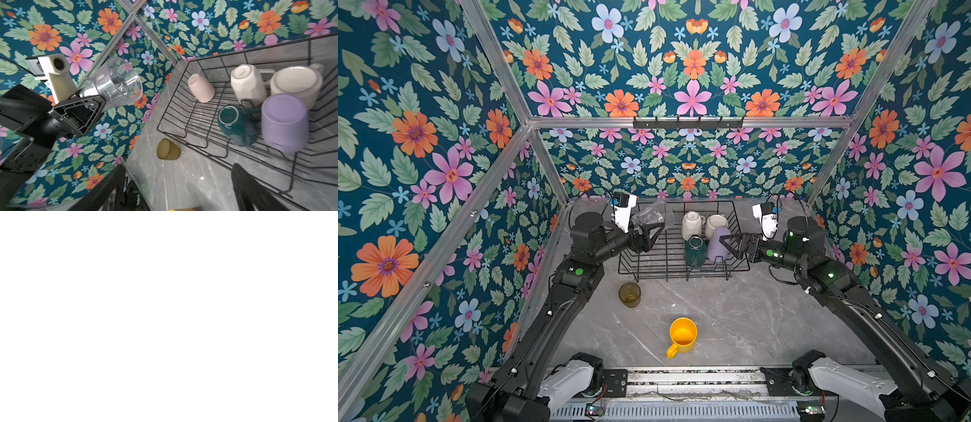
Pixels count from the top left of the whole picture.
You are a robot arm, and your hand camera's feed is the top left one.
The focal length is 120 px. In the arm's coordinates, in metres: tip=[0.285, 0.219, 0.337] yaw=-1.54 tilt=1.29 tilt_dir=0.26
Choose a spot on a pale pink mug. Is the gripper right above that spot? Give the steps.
Pale pink mug: at (201, 87)
Going straight down, the gripper lands at: (260, 202)
Gap right in the picture ≈ -0.042 m
Gap up in the picture ≈ 0.317 m
Picture right, in the arm's axes = (cos(yaw), sin(yaw)) = (cos(-1.54), sin(-1.54)) = (0.031, -1.000)
Picture up, in the arm's axes = (-sin(yaw), cos(yaw)) = (1.000, 0.031)
Move = gap right · picture right + gap up · picture up = -0.042 · (0.031, -1.000) + 0.317 · (1.000, 0.031) = (0.316, 0.052) m
Goal = tip + move = (0.285, 0.219) + (0.316, 0.052) = (0.601, 0.271) m
Distance to move = √(0.316² + 0.052²) = 0.320 m
Lined up (within 0.02 m)? 0.320 ≥ 0.02, so no
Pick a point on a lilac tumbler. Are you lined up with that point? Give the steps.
Lilac tumbler: at (285, 122)
Going straight down, the gripper lands at: (260, 202)
Gap right in the picture ≈ 0.105 m
Gap up in the picture ≈ 0.087 m
Picture right, in the arm's axes = (cos(yaw), sin(yaw)) = (cos(-1.54), sin(-1.54)) = (0.031, -1.000)
Picture up, in the arm's axes = (-sin(yaw), cos(yaw)) = (1.000, 0.031)
Move = gap right · picture right + gap up · picture up = 0.105 · (0.031, -1.000) + 0.087 · (1.000, 0.031) = (0.090, -0.102) m
Goal = tip + move = (0.285, 0.219) + (0.090, -0.102) = (0.375, 0.117) m
Distance to move = √(0.090² + (-0.102)²) = 0.136 m
Lined up (within 0.02 m)? 0.136 ≥ 0.02, so no
